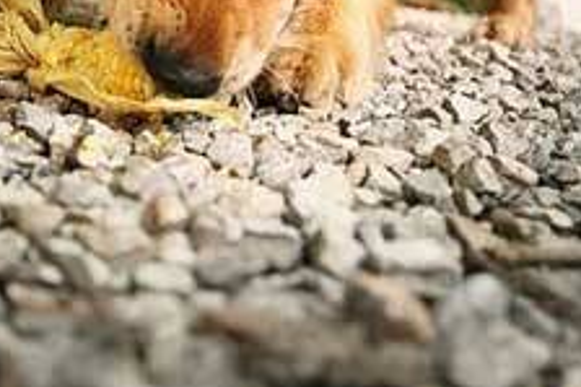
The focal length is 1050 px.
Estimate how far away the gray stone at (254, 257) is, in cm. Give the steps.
Edges: (193, 270), (301, 247)
True size ≈ 3.4 cm
Size in pixels = sqrt((301 - 193)^2 + (270 - 247)^2) = 110 px
Distance from the camera = focal length * true size / size in pixels = 1050 * 3.4 / 110 = 32.5 cm
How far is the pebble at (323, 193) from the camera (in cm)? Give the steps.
Edges: (285, 194), (353, 194)
True size ≈ 2.5 cm
Size in pixels = 353 - 285 = 68 px
Distance from the camera = focal length * true size / size in pixels = 1050 * 2.5 / 68 = 38.6 cm
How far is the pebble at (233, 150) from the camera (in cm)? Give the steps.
Edges: (205, 152), (254, 153)
True size ≈ 2.0 cm
Size in pixels = sqrt((254 - 205)^2 + (153 - 152)^2) = 49 px
Distance from the camera = focal length * true size / size in pixels = 1050 * 2.0 / 49 = 42.9 cm
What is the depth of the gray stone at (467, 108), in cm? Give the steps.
Edges: (446, 100), (487, 114)
True size ≈ 2.4 cm
Size in pixels = sqrt((487 - 446)^2 + (114 - 100)^2) = 43 px
Distance from the camera = focal length * true size / size in pixels = 1050 * 2.4 / 43 = 58.6 cm
